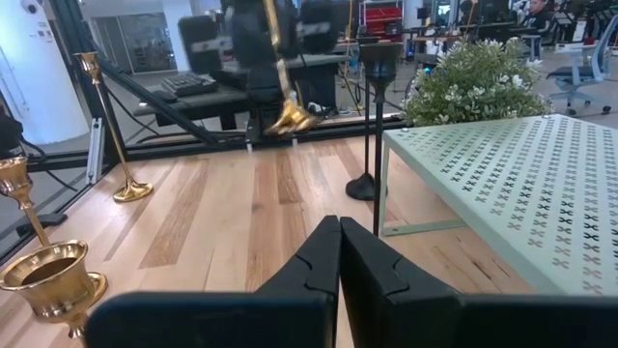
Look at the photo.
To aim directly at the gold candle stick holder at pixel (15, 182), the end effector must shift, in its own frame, down.
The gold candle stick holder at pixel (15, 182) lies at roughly 0.277m from the camera.
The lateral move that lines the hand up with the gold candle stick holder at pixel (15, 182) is 0.270m left.
